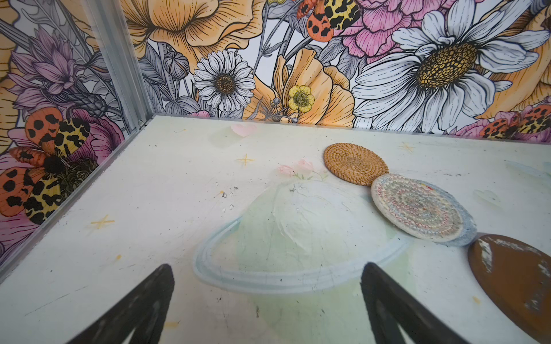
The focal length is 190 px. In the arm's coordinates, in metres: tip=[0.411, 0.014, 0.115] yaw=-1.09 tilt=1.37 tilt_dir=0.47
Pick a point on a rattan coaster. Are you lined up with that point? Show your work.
Rattan coaster: pixel (354, 163)
Spot straight below the gripper: (258, 339)
Gap right in the picture ≈ 0.158 m
Gap up in the picture ≈ 0.220 m
Picture right, in the arm's axes = (cos(yaw), sin(yaw)) = (cos(-1.09), sin(-1.09)) = (0.462, -0.887)
Picture up, in the arm's axes = (-sin(yaw), cos(yaw)) = (0.887, 0.462)
Move = gap right · picture right + gap up · picture up = 0.158 · (0.462, -0.887) + 0.220 · (0.887, 0.462) = (0.268, -0.039) m
Target = tip + move = (0.411, 0.014) + (0.268, -0.039) = (0.679, -0.025) m
Length of the move = √(0.268² + (-0.039)²) = 0.271 m
Lined up (within 0.02 m)? 0.271 ≥ 0.02, so no
